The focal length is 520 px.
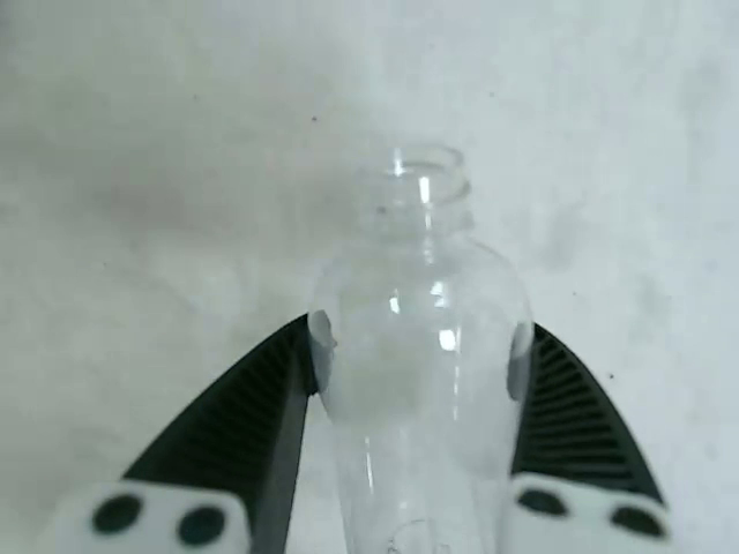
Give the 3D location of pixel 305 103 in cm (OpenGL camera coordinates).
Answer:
(-1.8, 4.2, -12.7)

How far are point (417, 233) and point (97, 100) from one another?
0.087 meters

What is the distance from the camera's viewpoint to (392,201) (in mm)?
137

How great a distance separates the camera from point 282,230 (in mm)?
142

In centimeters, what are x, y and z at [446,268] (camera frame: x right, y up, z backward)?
(1.9, 0.2, -14.2)

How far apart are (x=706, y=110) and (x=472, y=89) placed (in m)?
0.055

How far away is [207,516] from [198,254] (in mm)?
87

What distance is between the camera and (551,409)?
0.101m

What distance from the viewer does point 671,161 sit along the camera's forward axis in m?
0.129

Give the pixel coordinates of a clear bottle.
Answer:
(422, 278)

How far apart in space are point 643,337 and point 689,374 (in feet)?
0.069

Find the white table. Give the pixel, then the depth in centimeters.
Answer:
[140, 173], 13.7 centimeters

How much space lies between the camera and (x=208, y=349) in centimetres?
16.2

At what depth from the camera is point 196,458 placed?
86 millimetres

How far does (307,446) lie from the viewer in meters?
0.178

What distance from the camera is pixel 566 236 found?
0.458 ft

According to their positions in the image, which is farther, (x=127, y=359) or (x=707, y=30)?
(x=127, y=359)
